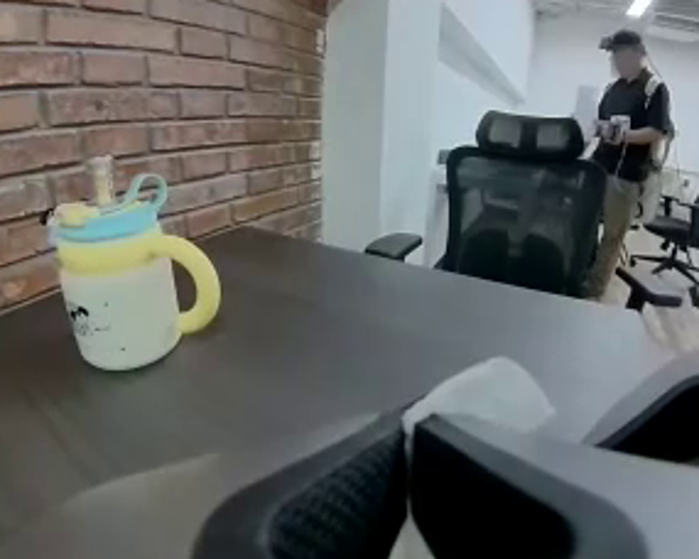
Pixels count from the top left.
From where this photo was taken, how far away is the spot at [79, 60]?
The estimated depth of the spot at [79, 60] from the camera is 442 mm.

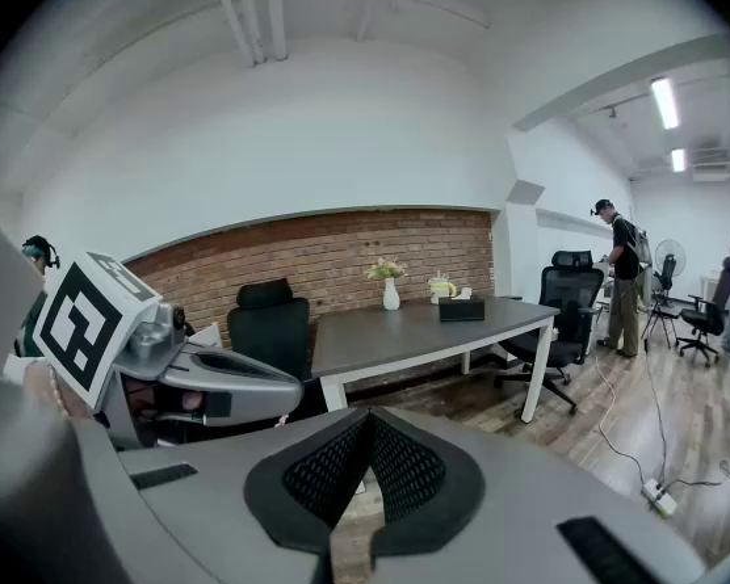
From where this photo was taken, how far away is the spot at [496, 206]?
The estimated depth of the spot at [496, 206] from the camera is 1398 mm.

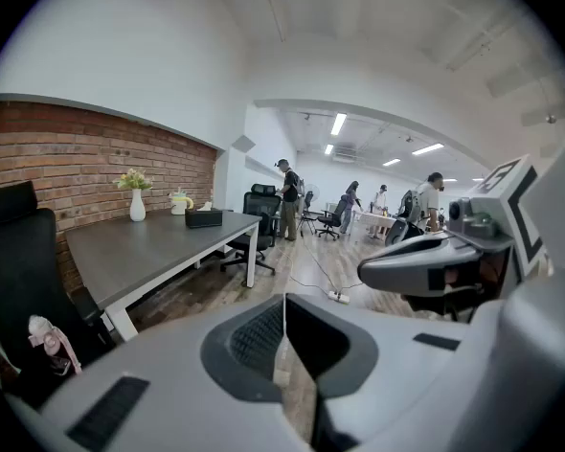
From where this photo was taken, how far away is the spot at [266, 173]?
The estimated depth of the spot at [266, 173] from the camera is 3574 mm.

